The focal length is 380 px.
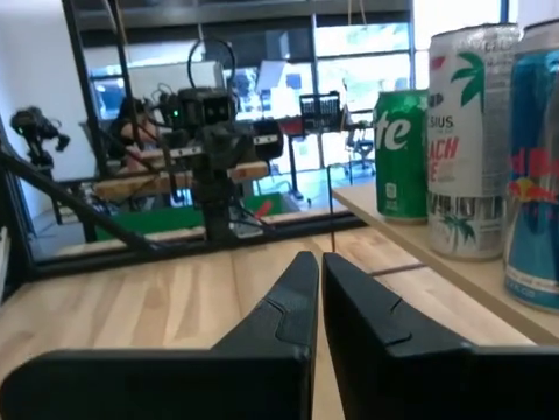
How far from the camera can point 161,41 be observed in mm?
3514

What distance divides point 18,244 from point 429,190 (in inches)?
27.25

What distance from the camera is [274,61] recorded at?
12.593 feet

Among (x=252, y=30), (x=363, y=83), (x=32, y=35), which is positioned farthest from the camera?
(x=363, y=83)

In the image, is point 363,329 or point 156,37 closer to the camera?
point 363,329

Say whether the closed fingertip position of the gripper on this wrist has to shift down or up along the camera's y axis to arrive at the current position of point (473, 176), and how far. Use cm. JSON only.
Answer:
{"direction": "up", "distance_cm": 4.0}

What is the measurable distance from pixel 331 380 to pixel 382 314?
1.206 feet

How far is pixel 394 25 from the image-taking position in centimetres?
402.8

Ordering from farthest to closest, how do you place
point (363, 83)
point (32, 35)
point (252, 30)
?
point (363, 83), point (252, 30), point (32, 35)

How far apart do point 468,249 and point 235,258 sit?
554 mm

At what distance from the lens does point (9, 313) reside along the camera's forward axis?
0.629 m

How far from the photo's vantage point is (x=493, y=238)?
25.8 cm

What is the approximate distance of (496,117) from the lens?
235 millimetres

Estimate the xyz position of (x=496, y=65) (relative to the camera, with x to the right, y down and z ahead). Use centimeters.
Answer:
(13.3, -8.8, 22.6)

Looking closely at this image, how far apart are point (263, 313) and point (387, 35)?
179.13 inches

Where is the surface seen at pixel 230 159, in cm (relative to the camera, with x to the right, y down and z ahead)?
(-7.0, -7.3, 54.9)

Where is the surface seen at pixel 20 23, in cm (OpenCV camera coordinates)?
(-219.0, -157.2, 323.8)

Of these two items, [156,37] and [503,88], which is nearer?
[503,88]

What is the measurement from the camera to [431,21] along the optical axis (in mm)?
3924

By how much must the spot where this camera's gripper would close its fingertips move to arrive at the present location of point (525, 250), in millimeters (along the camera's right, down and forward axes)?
(118, 3, 88)

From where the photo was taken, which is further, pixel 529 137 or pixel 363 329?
pixel 529 137

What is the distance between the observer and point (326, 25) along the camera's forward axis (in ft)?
12.781

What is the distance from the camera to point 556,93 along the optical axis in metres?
0.174

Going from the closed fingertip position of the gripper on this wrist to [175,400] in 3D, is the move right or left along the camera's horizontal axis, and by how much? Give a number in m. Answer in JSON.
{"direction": "left", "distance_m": 0.024}

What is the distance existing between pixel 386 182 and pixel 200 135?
12.80 inches

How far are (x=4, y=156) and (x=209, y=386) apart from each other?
76.3 cm

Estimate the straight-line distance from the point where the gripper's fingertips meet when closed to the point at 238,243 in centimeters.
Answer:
68.8
